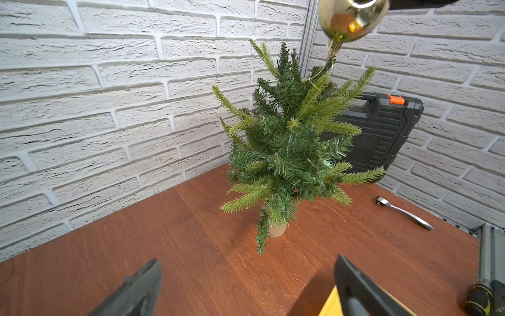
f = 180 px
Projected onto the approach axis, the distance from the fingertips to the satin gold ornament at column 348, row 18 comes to 139 mm.
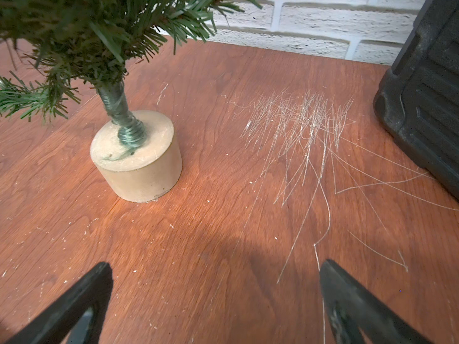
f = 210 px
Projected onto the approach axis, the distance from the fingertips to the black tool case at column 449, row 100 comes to 109 mm.
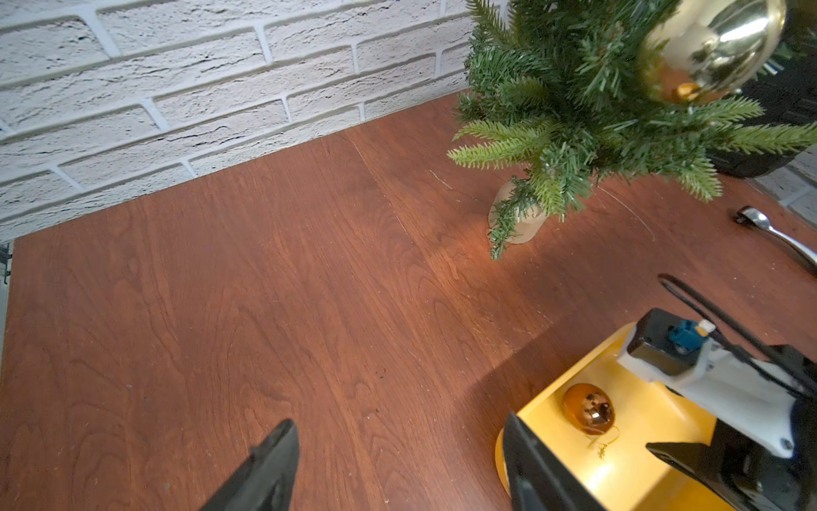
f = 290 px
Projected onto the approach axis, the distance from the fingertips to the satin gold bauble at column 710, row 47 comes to 115 mm.
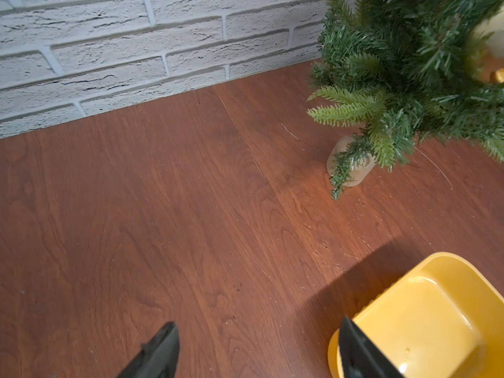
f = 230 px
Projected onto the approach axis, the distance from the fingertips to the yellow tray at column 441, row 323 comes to 159 mm.
